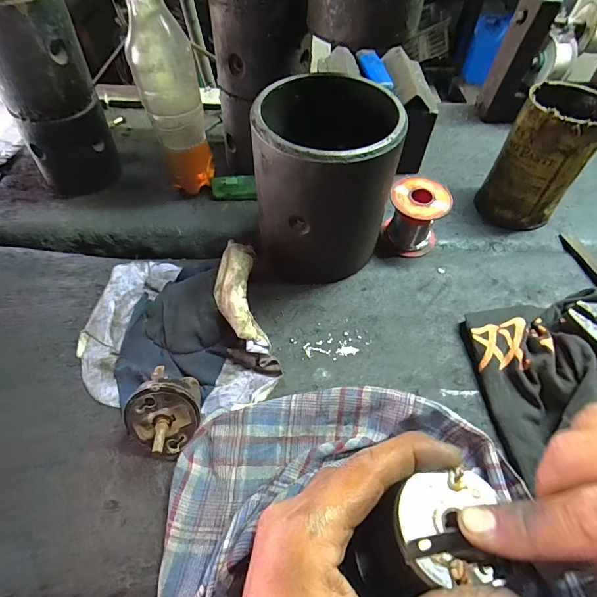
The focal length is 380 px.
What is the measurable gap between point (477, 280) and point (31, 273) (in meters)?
0.409

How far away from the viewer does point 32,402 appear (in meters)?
0.282

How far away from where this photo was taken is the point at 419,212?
1.073 feet

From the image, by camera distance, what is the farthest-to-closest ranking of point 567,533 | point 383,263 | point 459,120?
1. point 459,120
2. point 383,263
3. point 567,533

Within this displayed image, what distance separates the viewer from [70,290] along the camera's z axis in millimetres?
338

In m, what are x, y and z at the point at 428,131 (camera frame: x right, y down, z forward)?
(0.140, -0.180, 0.410)

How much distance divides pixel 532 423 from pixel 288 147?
0.839 ft

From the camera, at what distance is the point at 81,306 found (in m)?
0.328

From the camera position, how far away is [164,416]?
24.9 cm

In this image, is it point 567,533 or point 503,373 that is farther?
point 503,373

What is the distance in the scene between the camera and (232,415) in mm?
265

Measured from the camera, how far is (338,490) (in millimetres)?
167

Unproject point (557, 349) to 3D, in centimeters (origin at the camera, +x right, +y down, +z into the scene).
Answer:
(19.5, 3.8, 28.7)

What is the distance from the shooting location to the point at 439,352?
311mm

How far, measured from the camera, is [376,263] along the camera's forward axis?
1.189ft

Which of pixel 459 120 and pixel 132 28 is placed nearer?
pixel 132 28

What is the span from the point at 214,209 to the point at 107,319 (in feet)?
0.517

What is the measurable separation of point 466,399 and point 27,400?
0.328 m

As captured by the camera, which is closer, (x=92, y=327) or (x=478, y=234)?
(x=92, y=327)

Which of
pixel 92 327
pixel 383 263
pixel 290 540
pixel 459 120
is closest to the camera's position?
pixel 290 540

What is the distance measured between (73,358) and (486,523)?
29.7 cm

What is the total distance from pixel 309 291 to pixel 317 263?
0.119 ft

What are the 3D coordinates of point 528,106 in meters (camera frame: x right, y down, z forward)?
(0.200, -0.167, 0.330)
